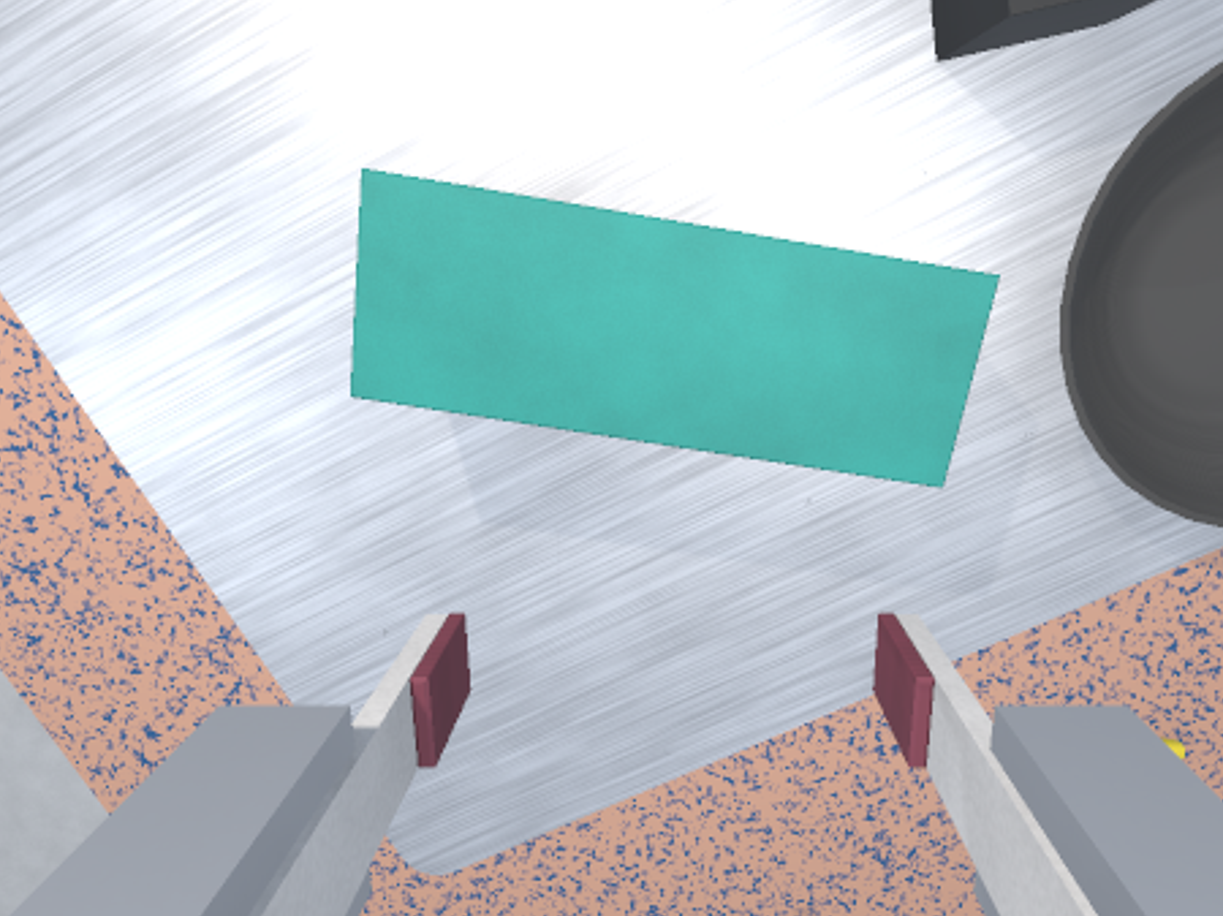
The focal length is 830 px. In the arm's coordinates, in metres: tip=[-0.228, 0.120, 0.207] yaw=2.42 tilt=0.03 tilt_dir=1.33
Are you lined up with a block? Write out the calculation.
Block: at (661, 330)
Spot straight below the gripper: (664, 395)
Gap right in the picture ~ -0.001 m
Gap up in the picture ~ 0.033 m
Picture right, in the arm's axes = (cos(yaw), sin(yaw)) = (cos(2.42), sin(2.42)) = (-0.751, 0.661)
Picture up, in the arm's axes = (-sin(yaw), cos(yaw)) = (-0.661, -0.751)
Move = gap right * picture right + gap up * picture up = -0.001 * (-0.751, 0.661) + 0.033 * (-0.661, -0.751) = (-0.021, -0.025) m
New position = tip + move = (-0.228, 0.120) + (-0.021, -0.025) = (-0.249, 0.095) m
Length of the move = sqrt((-0.021)**2 + (-0.025)**2) = 0.033 m
Lined up (within 0.02 m)? 0.033 >= 0.02, so no
